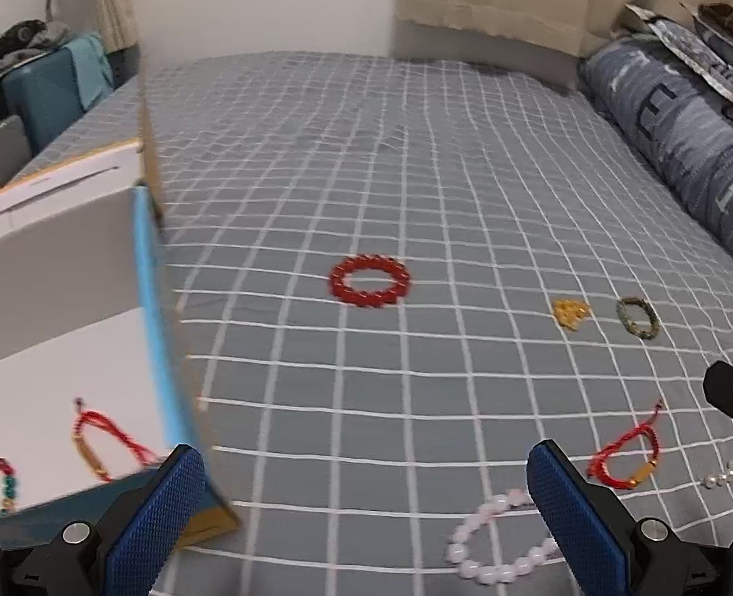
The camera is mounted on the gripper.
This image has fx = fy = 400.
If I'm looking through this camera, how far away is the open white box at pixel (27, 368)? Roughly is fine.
Its depth is about 0.27 meters.
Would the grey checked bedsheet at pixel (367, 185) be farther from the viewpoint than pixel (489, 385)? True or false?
True.
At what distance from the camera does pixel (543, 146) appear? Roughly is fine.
Approximately 0.76 meters.
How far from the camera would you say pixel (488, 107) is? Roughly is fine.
It's roughly 0.88 meters from the lens.
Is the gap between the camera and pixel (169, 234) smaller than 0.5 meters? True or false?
True.
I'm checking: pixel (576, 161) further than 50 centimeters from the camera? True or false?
True.
